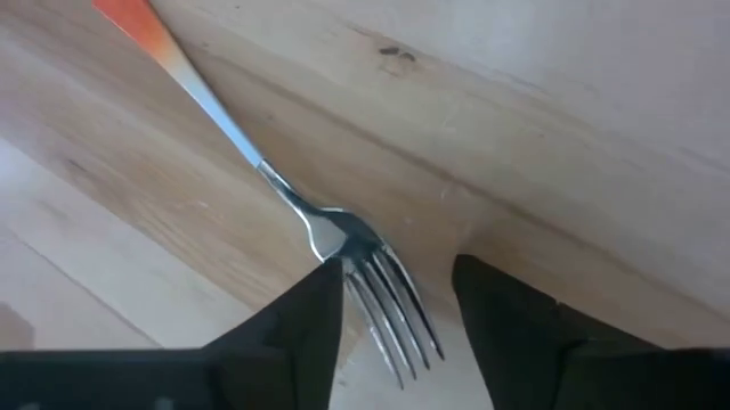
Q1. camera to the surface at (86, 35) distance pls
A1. 0.127 m

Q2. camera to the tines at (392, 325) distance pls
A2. 0.115 m

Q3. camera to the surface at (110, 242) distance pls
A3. 0.148 m

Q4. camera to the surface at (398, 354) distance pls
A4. 0.118 m

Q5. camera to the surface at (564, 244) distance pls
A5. 0.095 m

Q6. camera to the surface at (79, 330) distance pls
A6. 0.167 m

